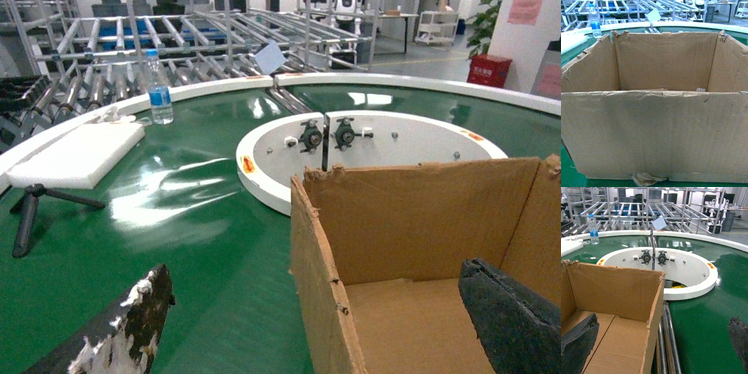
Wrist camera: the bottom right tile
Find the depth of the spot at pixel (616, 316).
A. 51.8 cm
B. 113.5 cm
A.

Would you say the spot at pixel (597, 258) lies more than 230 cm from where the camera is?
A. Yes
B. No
B.

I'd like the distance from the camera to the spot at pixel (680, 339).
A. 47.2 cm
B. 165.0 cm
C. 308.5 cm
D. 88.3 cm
A.

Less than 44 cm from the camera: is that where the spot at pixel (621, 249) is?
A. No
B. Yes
A.

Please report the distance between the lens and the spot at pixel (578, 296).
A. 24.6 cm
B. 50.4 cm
B.

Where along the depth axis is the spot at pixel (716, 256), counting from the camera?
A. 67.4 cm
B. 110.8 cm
B.

